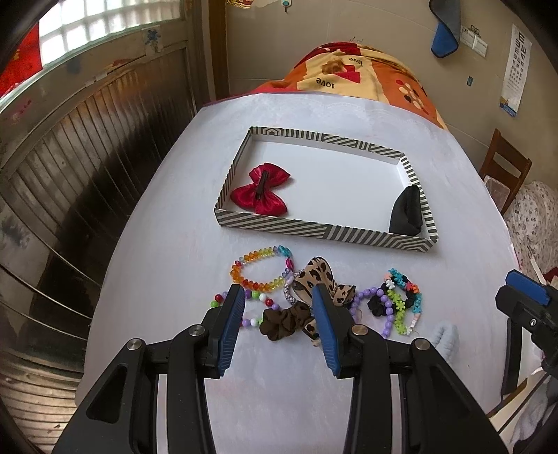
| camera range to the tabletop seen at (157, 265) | 25.4 centimeters |
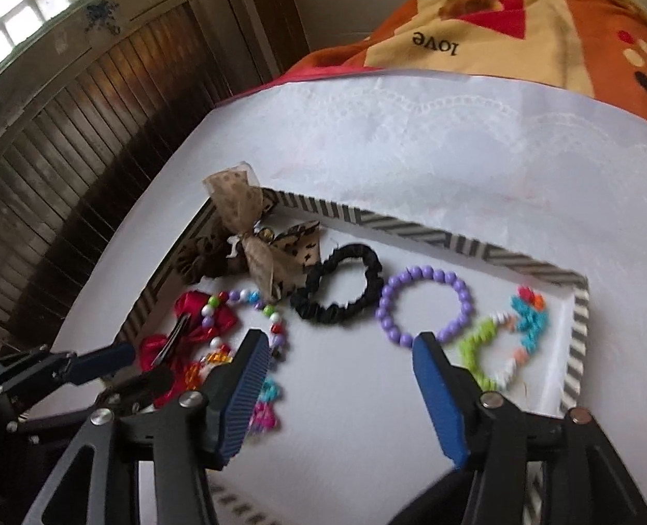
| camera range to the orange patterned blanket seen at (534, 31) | 22.8 centimeters |
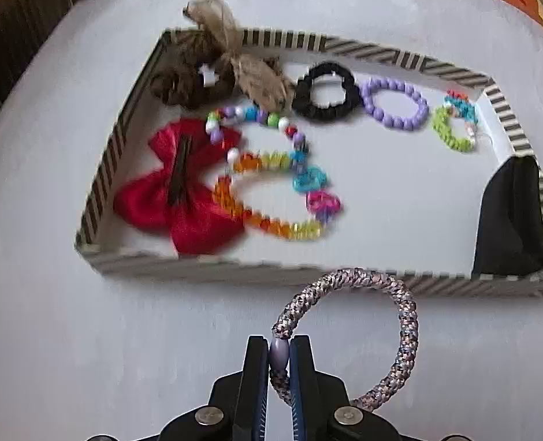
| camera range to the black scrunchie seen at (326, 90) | 30.1 centimeters |
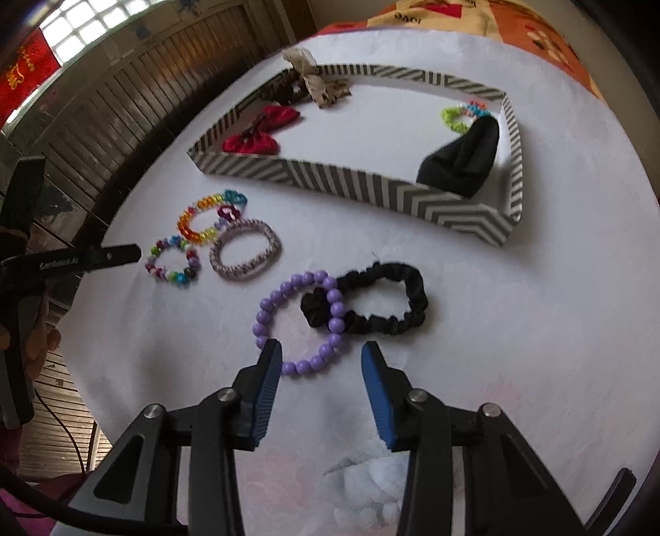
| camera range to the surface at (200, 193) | 25.2 centimeters |
